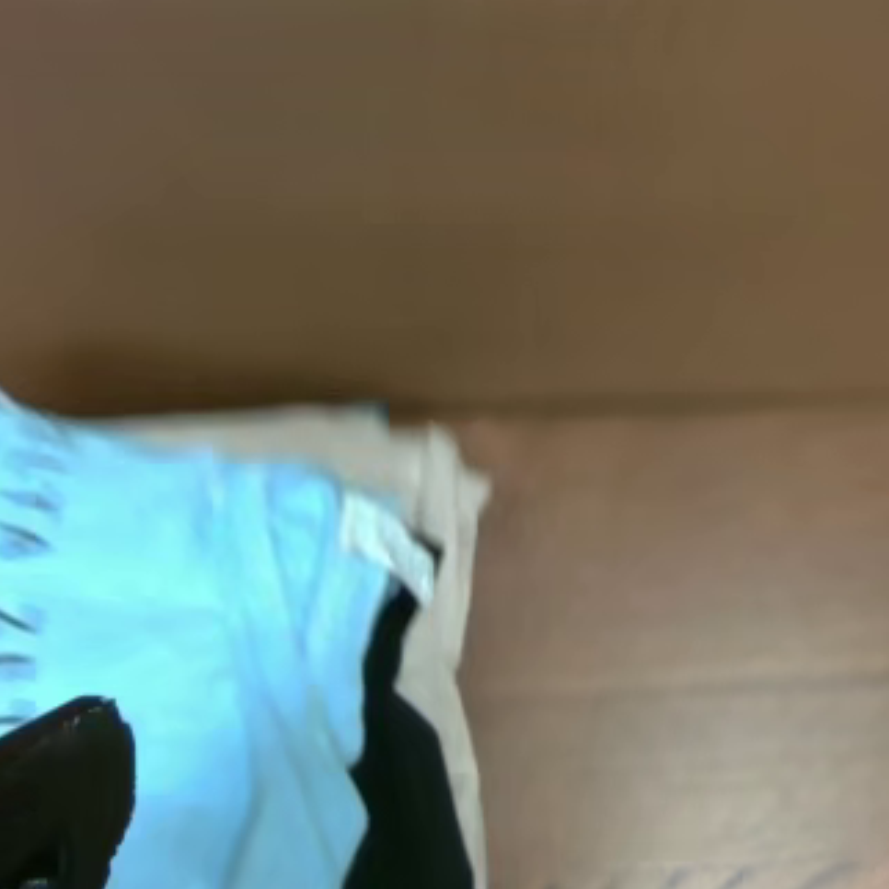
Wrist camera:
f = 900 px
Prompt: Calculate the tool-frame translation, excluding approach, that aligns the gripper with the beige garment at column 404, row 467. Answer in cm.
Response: Go 8.4 cm to the left and 14.3 cm down.

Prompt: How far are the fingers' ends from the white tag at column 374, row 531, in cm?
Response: 25.8 cm.

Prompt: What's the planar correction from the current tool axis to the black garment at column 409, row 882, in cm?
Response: The alignment correction needed for the black garment at column 409, row 882 in gripper coordinates is 5.8 cm to the left and 22.1 cm down.

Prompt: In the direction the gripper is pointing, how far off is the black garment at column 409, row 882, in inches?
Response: 6.0 in forward.

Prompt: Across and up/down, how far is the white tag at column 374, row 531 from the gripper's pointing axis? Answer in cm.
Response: The alignment correction needed for the white tag at column 374, row 531 in gripper coordinates is 7.5 cm to the left and 11.2 cm down.

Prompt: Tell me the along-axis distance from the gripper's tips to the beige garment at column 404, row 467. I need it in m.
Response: Around 0.329 m forward.

